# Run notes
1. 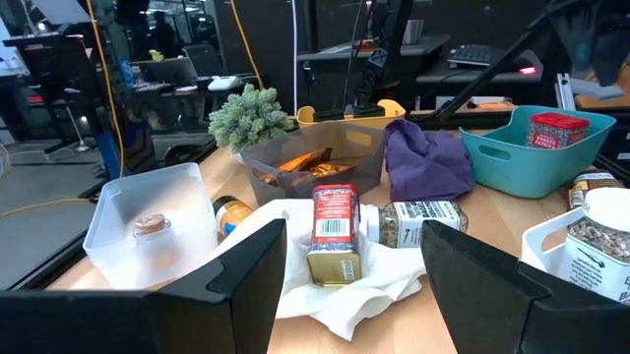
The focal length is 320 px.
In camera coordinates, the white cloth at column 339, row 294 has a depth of 11.2 inches.
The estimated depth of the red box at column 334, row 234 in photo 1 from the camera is 11.2 inches.
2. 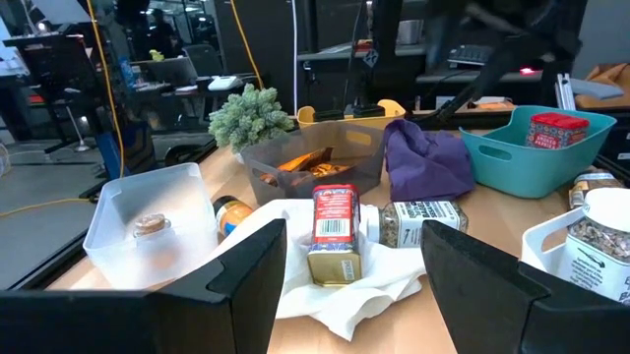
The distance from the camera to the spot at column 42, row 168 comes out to 138.4 inches.
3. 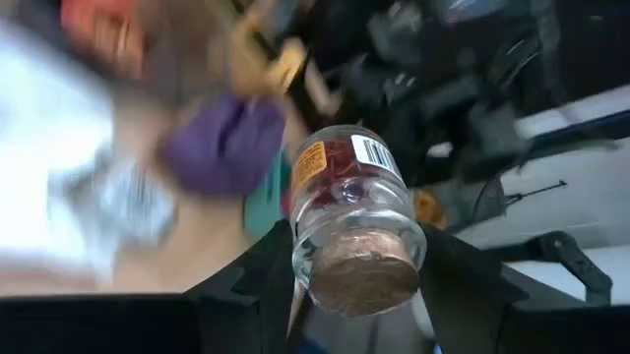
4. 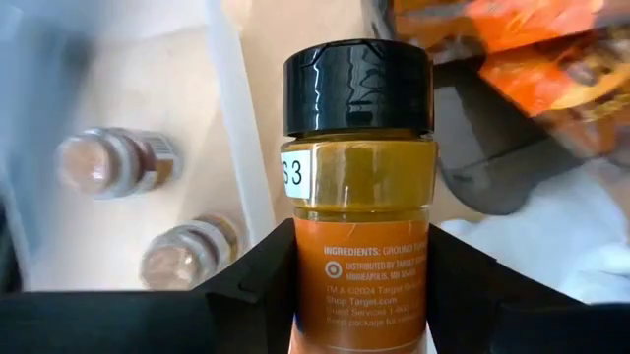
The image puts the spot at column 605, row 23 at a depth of 5.4 inches.
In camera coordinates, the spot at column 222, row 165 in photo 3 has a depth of 15.1 inches.
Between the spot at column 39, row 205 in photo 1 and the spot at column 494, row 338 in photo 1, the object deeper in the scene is the spot at column 39, row 205 in photo 1.
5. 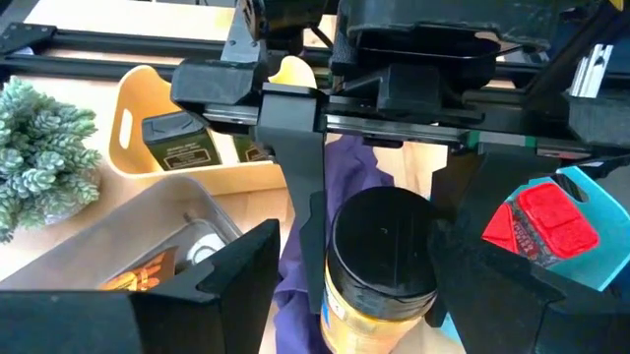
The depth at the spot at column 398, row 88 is 4.4 inches.
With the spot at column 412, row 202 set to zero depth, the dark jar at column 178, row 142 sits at 7.3 inches.
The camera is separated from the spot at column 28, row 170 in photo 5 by 9.7 inches.
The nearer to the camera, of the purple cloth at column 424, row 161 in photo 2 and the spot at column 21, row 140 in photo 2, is the purple cloth at column 424, row 161 in photo 2.
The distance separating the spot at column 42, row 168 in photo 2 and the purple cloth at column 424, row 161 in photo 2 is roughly 175.4 inches.
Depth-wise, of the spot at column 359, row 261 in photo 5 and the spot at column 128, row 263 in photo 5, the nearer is the spot at column 359, row 261 in photo 5.
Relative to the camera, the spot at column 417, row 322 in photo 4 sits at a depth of 3.3 inches.
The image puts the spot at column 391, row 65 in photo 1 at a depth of 26.9 inches.
